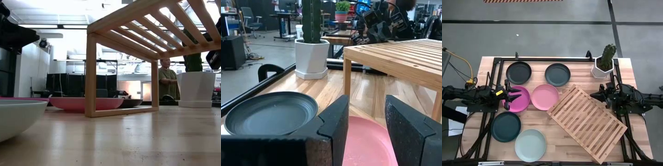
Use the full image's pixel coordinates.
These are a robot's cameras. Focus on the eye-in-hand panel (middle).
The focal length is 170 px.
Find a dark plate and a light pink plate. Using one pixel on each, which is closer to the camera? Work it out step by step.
Dark plate: at (271, 114), depth ~ 42.8 cm
Light pink plate: at (365, 142), depth ~ 35.0 cm
Compare the depths: 35.0 < 42.8
Answer: light pink plate
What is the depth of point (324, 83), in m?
0.64
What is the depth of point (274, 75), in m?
0.65
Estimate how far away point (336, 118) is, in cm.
7.1
